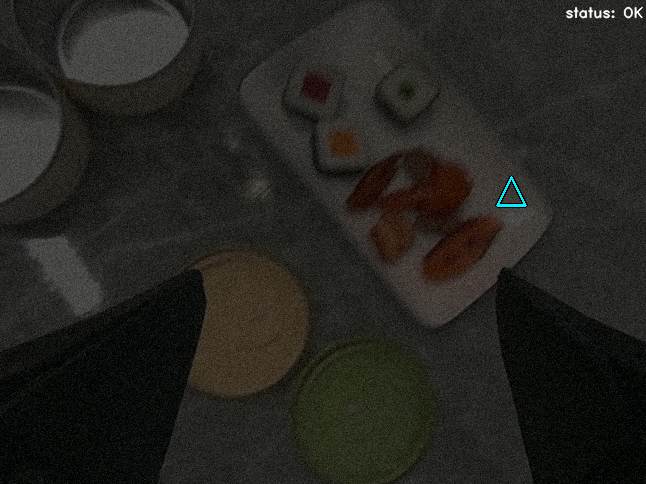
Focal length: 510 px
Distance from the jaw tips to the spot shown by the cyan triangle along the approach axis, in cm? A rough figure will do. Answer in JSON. {"value_cm": 22}
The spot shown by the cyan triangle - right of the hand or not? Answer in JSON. {"value": true}
